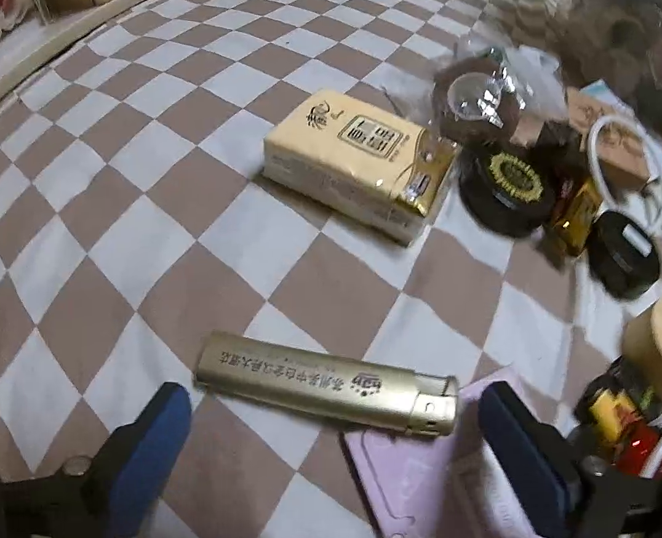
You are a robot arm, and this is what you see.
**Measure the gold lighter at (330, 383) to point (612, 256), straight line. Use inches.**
approx. 6.0 in

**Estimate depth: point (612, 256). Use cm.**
approx. 15.1 cm

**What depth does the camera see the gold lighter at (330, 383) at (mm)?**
approx. 110 mm

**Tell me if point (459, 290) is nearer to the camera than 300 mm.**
yes

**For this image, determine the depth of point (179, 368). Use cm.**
approx. 11.8 cm

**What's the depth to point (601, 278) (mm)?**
approx. 158 mm

